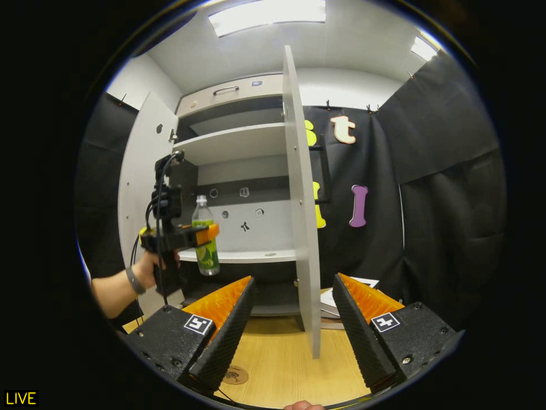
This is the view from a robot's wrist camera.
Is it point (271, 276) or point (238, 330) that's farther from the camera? Point (271, 276)
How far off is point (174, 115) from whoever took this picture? Around 56.7 centimetres
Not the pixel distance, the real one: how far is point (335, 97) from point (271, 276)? Around 152.7 centimetres
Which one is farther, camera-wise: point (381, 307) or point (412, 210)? Point (412, 210)
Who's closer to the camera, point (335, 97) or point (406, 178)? Point (406, 178)
